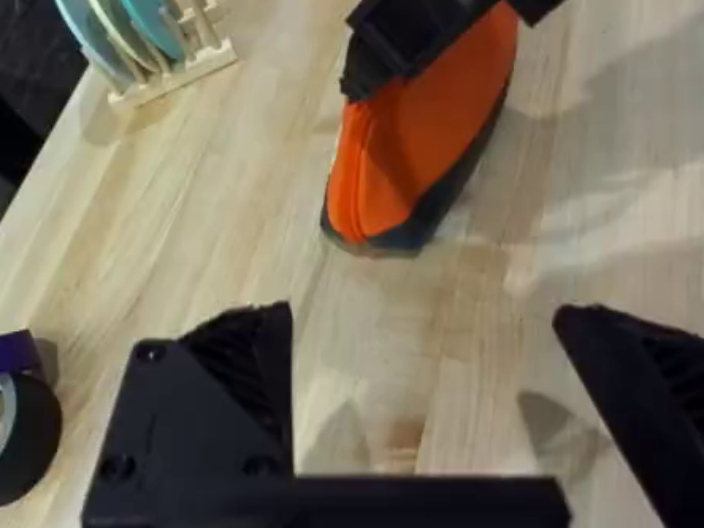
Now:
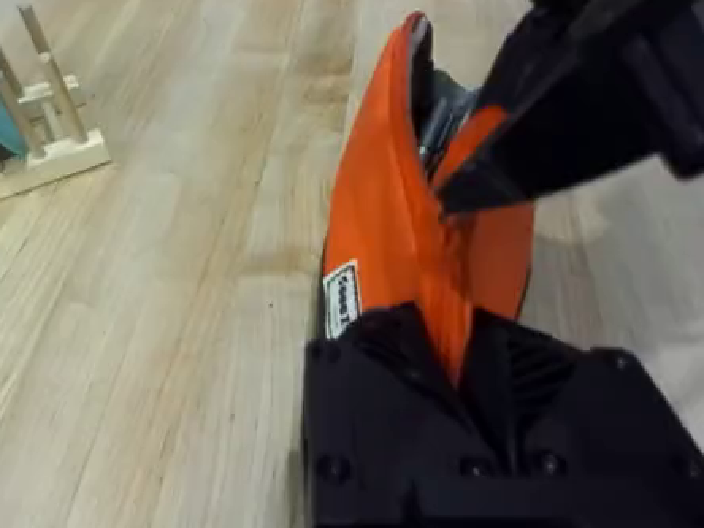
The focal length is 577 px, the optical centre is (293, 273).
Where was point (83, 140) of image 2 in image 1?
[218, 46]
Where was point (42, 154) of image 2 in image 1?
[193, 59]
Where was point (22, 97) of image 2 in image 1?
[181, 18]
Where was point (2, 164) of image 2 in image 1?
[170, 67]
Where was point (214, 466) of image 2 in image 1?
[283, 243]
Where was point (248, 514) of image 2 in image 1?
[298, 267]
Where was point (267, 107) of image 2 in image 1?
[346, 7]
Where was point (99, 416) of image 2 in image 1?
[224, 216]
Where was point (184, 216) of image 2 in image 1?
[280, 96]
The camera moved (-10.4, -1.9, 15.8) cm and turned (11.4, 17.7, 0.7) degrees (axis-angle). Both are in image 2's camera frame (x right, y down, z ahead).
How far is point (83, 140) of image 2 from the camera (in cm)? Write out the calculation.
Match in image 1: (218, 46)
Lens distortion: small
With the camera's turn undone = (218, 46) rotated by (-11.4, -17.7, -0.7) degrees = (30, 159)
Disparity in x = 30 - 83 = -53 px
Pixels from centre = 30 - 293 = -263 px
Depth = (focal length · move right - pixels from centre · move ahead) / disparity = (577 · (-10.4) - (-263) · 15.8) / (-53) = (-6000.8 - (-4155.4)) / (-53) = -1845.4 / (-53) = 34.8 cm
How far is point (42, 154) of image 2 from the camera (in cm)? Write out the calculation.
Match in image 1: (193, 59)
Lens distortion: small
With the camera's turn undone = (193, 59) rotated by (-11.4, -17.7, -0.7) degrees = (1, 170)
Disparity in x = 1 - 42 = -41 px
Pixels from centre = 1 - 293 = -292 px
Depth = (focal length · move right - pixels from centre · move ahead) / disparity = (577 · (-10.4) - (-292) · 15.8) / (-41) = (-6000.8 - (-4613.6)) / (-41) = -1387.2 / (-41) = 33.8 cm
